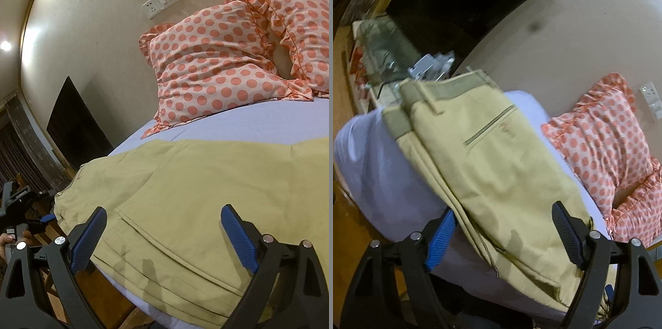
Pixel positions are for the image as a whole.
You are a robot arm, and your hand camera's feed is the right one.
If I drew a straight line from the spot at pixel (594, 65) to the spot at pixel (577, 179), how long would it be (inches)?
~19.4 in
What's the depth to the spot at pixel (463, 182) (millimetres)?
~128 mm
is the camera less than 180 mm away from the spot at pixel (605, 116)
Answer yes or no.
No
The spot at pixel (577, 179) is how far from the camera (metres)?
~0.439 m
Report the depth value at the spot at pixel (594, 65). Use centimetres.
~45.0 cm
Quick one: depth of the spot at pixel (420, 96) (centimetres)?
~13.4 cm
